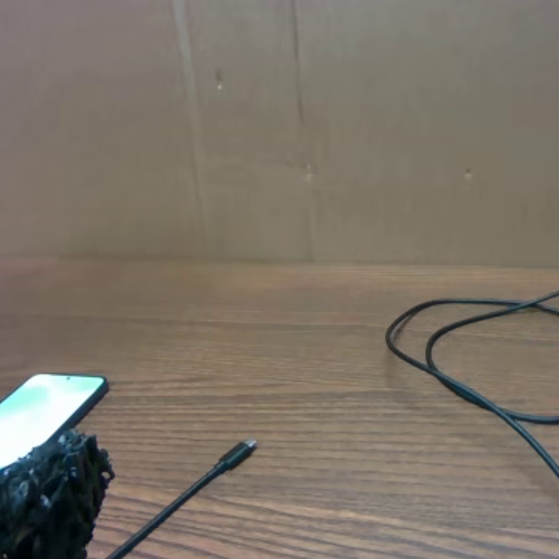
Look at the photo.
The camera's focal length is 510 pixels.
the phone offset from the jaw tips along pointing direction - 10.0 inches
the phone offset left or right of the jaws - left 9.8 inches
